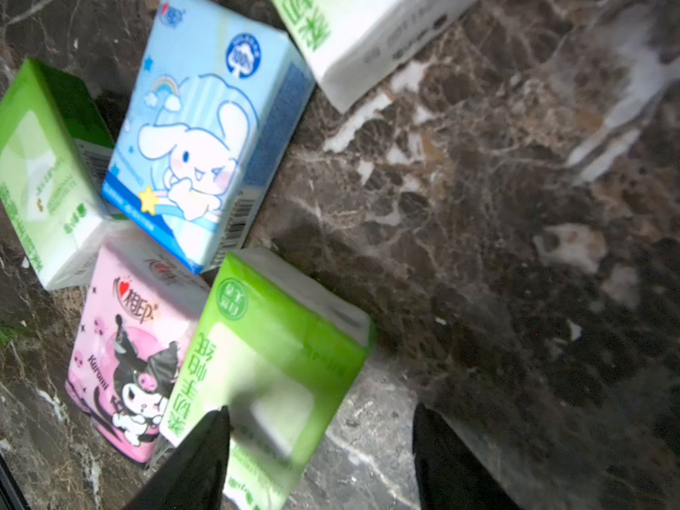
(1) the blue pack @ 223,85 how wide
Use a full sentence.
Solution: The blue pack @ 223,85 is approximately 52 millimeters in width.
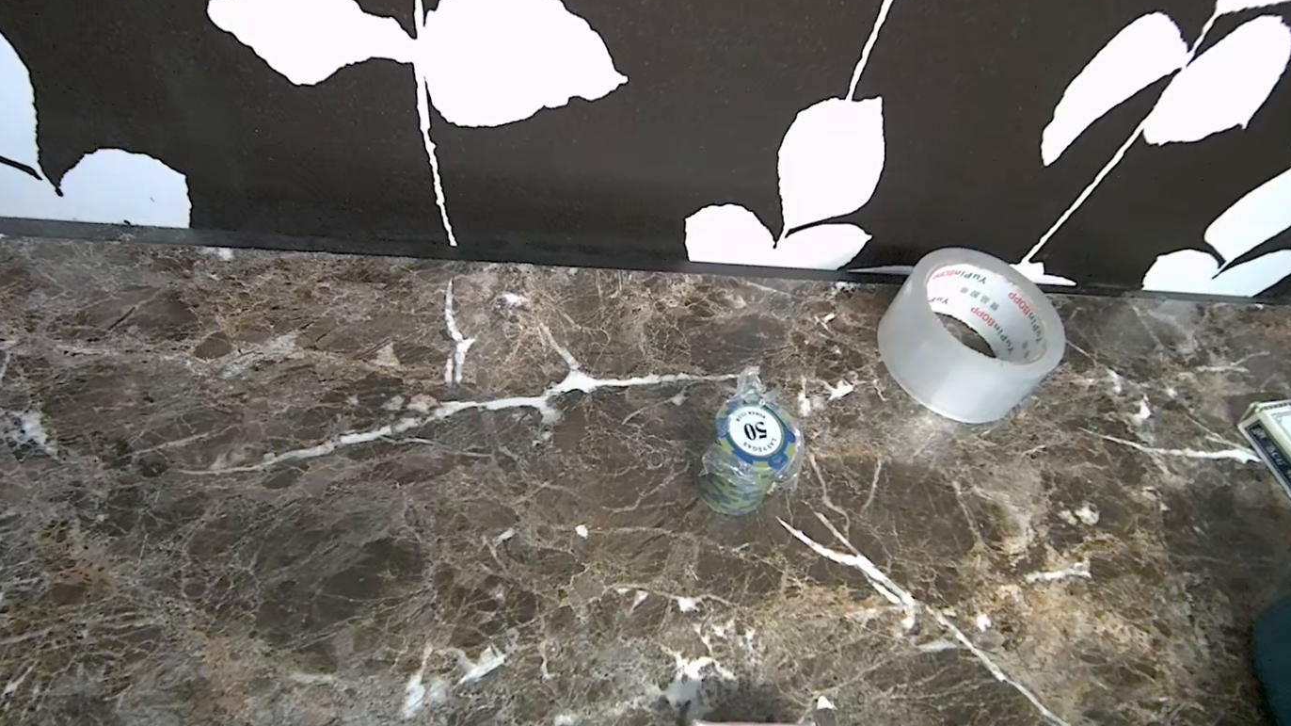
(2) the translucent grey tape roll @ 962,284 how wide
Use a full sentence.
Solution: The translucent grey tape roll @ 962,284 is approximately 96 millimeters in width.
